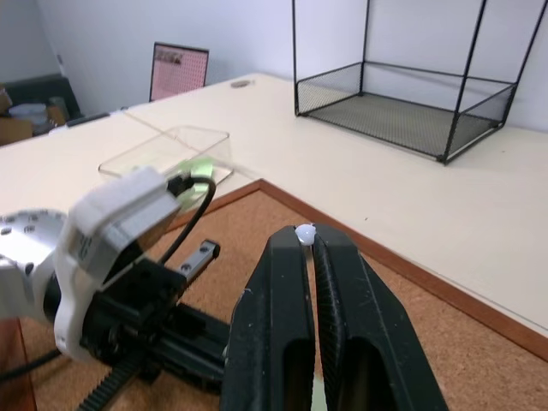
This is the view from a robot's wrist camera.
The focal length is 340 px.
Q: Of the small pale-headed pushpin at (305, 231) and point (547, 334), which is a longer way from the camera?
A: Point (547, 334)
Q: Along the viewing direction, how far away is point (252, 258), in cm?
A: 30.3 cm
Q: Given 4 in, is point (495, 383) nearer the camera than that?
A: No
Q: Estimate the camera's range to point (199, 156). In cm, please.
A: 40.8 cm
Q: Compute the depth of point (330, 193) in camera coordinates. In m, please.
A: 0.404 m
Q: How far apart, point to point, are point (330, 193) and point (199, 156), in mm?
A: 166 mm
